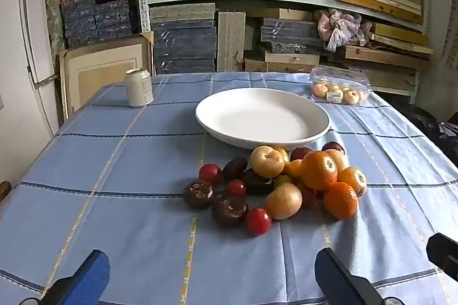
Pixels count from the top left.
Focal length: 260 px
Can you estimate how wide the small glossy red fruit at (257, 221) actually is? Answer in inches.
1.1 inches
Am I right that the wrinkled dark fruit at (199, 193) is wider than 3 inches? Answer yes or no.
No
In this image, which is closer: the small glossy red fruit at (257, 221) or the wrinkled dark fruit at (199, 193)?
The small glossy red fruit
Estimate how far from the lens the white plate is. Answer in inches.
20.1 inches
